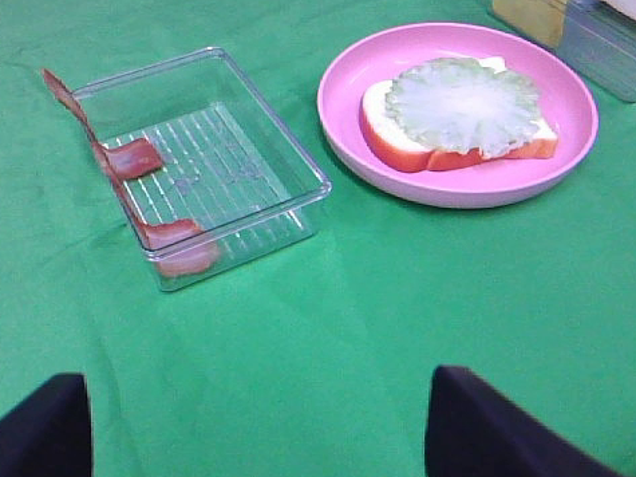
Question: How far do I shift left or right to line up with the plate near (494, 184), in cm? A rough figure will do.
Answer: right by 18 centimeters

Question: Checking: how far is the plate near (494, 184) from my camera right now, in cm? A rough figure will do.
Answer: approx. 49 centimeters

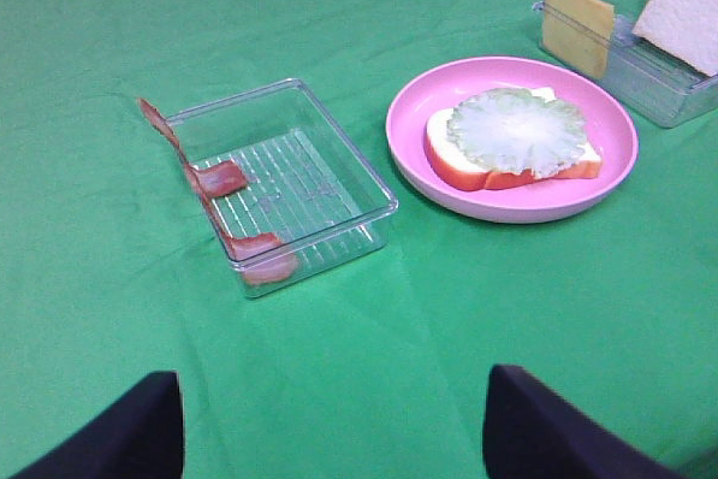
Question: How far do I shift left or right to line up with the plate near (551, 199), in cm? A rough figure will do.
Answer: right by 19 centimeters

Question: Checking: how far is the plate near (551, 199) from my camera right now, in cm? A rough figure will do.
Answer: approx. 49 centimeters

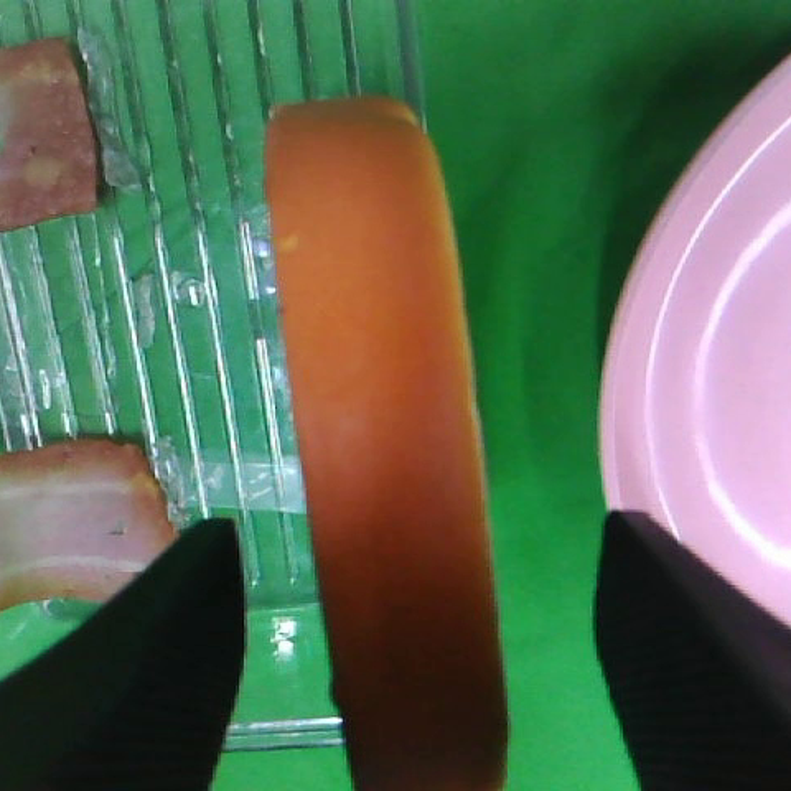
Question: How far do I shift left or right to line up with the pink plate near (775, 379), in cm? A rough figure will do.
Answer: right by 9 centimeters

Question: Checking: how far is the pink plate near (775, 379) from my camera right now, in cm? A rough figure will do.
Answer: approx. 21 centimeters

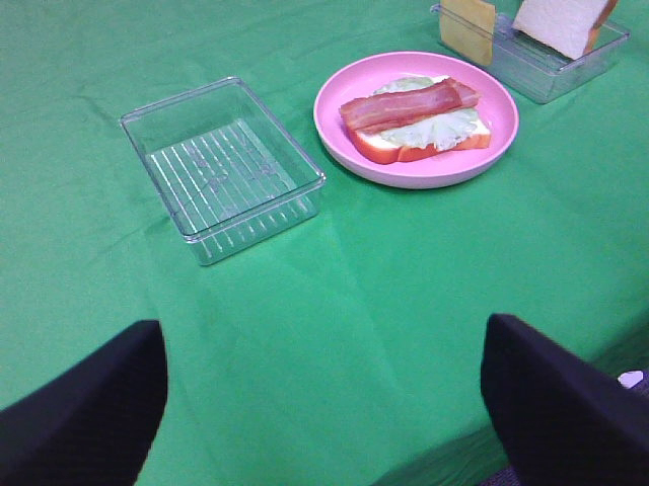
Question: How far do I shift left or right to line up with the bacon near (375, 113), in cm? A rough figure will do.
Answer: right by 6 centimeters

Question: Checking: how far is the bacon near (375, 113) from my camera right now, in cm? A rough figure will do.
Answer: approx. 52 centimeters

